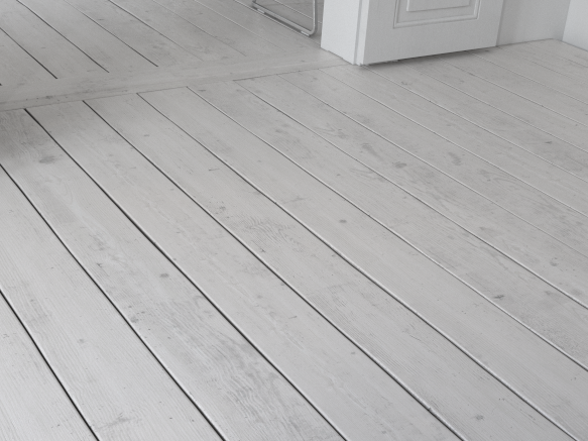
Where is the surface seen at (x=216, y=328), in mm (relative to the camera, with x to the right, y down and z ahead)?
(-150, 209, 1751)

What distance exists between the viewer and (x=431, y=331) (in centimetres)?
179

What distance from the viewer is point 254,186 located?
2326 millimetres

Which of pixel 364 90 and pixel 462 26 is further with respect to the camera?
pixel 462 26

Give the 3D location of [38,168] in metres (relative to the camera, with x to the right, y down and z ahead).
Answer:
(-0.65, -0.13, 2.34)

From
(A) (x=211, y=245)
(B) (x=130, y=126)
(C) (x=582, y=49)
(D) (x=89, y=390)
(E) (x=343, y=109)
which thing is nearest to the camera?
(D) (x=89, y=390)

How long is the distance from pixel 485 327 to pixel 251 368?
498 mm

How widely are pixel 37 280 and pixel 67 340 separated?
228 mm

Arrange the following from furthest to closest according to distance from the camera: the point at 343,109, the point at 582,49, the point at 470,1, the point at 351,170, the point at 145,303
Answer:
the point at 582,49
the point at 470,1
the point at 343,109
the point at 351,170
the point at 145,303

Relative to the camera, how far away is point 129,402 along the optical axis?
1546mm

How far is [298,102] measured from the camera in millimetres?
2889

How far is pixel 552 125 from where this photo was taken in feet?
9.38

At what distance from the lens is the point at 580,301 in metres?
1.91

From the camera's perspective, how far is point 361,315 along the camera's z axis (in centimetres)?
183

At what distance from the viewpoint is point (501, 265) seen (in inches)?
79.9

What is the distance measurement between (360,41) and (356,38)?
0.16ft

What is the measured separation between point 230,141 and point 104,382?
1112 millimetres

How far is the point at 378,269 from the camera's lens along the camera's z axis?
78.2 inches

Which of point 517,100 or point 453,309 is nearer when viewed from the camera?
point 453,309

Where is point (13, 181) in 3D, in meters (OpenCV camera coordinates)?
(-0.70, -0.10, 2.27)

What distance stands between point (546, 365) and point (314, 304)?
1.58 ft

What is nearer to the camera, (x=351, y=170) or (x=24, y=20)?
(x=351, y=170)

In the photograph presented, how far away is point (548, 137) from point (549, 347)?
1163 mm
